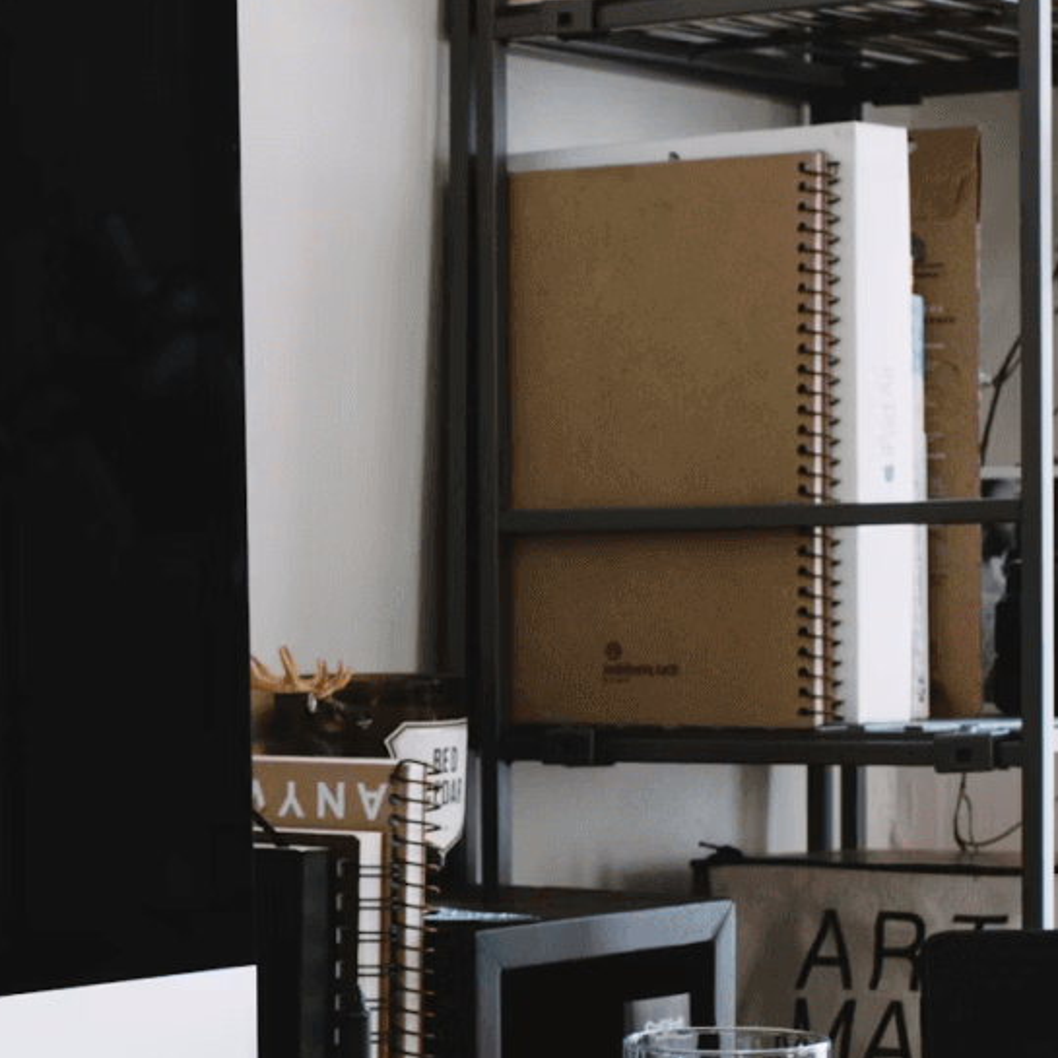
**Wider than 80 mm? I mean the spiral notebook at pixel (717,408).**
Yep

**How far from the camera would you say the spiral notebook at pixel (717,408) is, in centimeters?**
220 cm

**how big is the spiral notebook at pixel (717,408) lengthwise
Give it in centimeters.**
24 cm

